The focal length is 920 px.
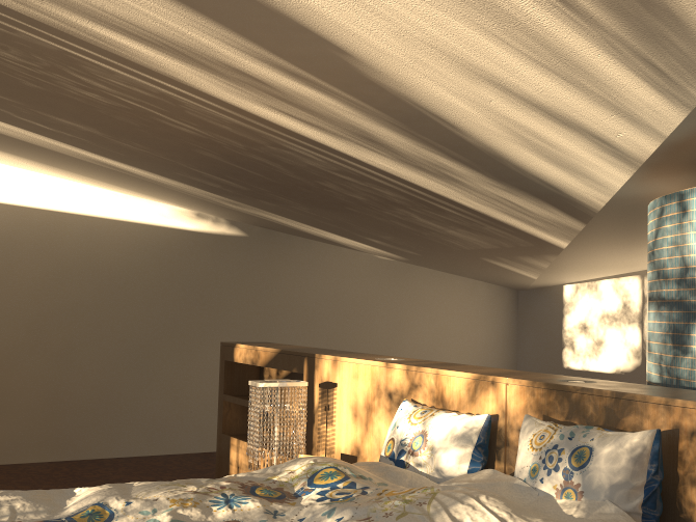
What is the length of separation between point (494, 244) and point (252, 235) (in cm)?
218

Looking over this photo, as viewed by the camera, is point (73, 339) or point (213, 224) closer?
point (73, 339)

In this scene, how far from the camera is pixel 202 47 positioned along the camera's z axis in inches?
139

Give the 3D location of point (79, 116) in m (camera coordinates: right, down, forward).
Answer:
(-1.43, -0.77, 5.01)

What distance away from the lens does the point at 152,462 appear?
23.2ft

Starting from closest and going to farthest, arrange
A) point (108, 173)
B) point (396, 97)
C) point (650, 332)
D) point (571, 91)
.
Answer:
1. point (571, 91)
2. point (396, 97)
3. point (650, 332)
4. point (108, 173)

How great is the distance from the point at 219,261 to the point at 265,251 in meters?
0.41

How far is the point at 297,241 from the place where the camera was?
8.02m

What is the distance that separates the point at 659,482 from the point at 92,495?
1.69m

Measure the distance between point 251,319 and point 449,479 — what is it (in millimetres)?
5022

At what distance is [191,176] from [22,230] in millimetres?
1637

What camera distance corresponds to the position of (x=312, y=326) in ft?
26.4

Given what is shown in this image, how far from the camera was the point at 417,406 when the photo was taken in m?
3.64

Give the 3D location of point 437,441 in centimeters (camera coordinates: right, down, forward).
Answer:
(32, 65, 330)

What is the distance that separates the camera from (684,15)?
8.26 feet

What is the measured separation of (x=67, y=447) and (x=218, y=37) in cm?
460

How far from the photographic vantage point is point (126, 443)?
7279 millimetres

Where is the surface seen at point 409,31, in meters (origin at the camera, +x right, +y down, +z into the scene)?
(0.20, -0.75, 3.00)

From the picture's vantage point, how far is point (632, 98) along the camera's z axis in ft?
10.6

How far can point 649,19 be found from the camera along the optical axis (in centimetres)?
258

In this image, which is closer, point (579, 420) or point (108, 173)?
point (579, 420)

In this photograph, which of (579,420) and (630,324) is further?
(630,324)

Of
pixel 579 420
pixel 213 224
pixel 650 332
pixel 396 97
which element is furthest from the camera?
pixel 213 224
